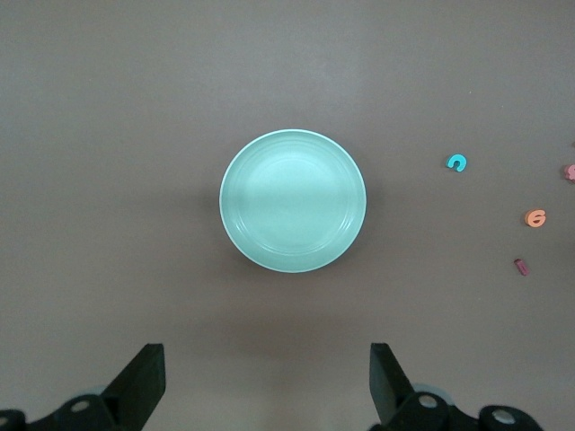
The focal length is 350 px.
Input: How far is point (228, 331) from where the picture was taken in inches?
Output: about 21.5 inches
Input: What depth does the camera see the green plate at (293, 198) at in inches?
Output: about 19.3 inches
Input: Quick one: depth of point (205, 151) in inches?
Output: about 18.7 inches
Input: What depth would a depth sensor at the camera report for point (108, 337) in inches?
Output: about 21.5 inches
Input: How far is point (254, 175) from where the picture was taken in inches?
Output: about 18.8 inches
